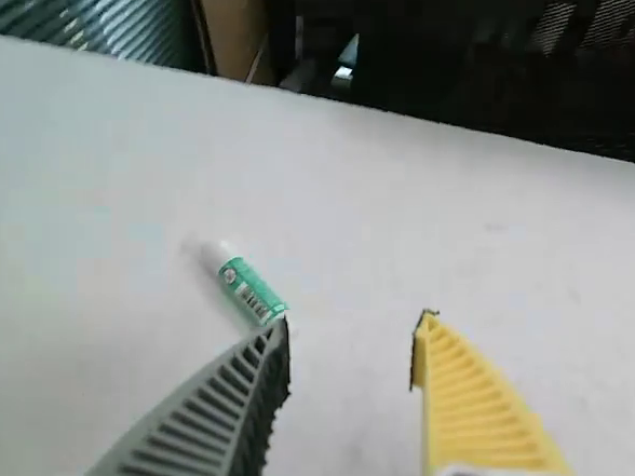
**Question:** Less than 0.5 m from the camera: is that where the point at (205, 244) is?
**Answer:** yes

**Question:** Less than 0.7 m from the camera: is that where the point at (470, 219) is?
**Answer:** yes

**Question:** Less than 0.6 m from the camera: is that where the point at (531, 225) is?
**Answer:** yes

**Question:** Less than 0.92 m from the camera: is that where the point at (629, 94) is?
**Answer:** yes

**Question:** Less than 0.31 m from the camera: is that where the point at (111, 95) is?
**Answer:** no

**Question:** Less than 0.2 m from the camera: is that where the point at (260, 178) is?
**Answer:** no

